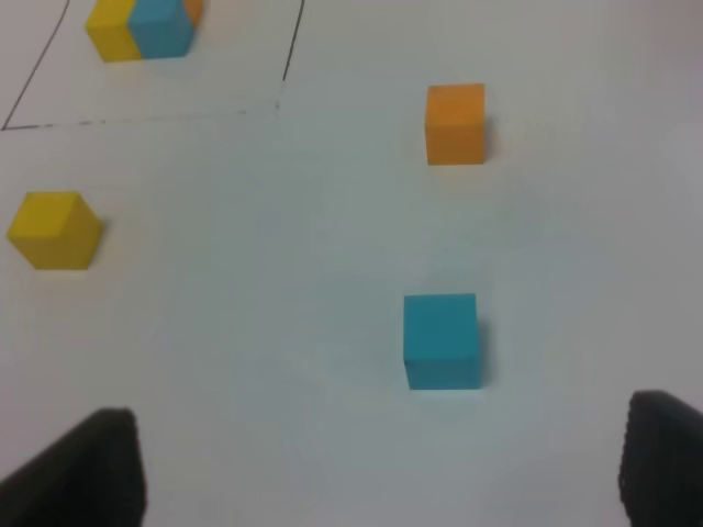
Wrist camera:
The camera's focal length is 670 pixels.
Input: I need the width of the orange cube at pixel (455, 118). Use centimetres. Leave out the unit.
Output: 4
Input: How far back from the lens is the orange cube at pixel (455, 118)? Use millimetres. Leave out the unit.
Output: 459
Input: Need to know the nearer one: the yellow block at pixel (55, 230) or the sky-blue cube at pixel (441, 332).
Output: sky-blue cube
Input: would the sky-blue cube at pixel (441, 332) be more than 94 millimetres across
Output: No.
